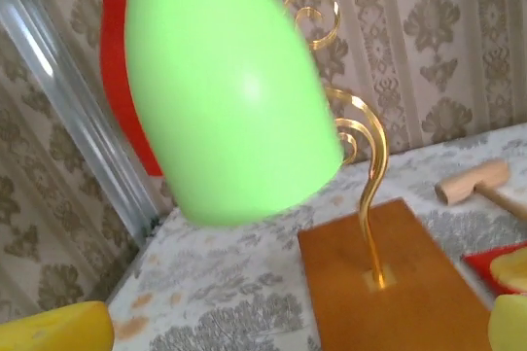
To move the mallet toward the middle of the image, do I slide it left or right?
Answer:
left
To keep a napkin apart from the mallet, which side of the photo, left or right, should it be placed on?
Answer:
left
